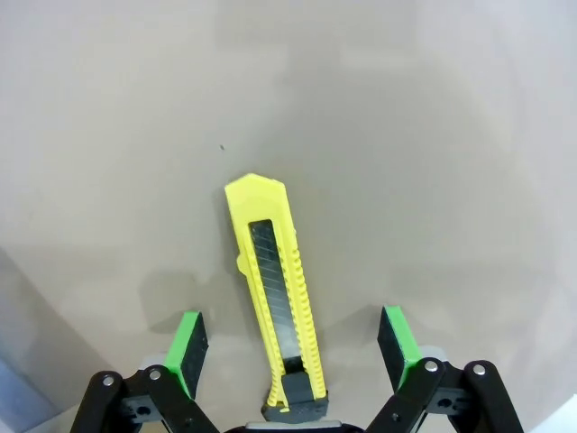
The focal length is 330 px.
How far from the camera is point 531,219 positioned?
138 millimetres

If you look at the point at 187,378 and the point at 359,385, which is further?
the point at 359,385

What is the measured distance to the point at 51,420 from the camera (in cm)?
18.4

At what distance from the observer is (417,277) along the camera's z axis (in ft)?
0.478

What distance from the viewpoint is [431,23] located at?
0.351 feet

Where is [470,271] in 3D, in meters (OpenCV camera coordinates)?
(0.091, 0.024, 0.146)

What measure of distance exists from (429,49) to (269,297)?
0.125 metres

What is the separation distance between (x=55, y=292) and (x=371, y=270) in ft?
0.546

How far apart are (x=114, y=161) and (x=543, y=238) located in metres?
0.218

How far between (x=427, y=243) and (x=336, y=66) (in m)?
0.086

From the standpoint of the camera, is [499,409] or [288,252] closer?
[499,409]

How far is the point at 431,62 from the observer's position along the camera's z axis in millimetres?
113

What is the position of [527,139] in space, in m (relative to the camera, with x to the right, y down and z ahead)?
(0.115, -0.041, 0.124)

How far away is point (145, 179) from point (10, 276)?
118mm

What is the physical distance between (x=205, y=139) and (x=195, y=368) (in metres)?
0.091

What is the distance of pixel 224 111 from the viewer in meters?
0.118

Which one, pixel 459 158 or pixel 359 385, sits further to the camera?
pixel 359 385

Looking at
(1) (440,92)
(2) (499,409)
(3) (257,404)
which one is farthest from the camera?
(3) (257,404)

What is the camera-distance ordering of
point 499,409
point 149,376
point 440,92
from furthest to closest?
point 440,92 > point 149,376 > point 499,409

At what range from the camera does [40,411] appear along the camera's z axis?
0.611 feet

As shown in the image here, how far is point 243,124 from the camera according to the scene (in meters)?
0.120

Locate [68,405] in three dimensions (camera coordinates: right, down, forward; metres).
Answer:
(-0.166, 0.137, 0.179)

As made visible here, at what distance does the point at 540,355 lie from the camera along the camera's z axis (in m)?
0.176
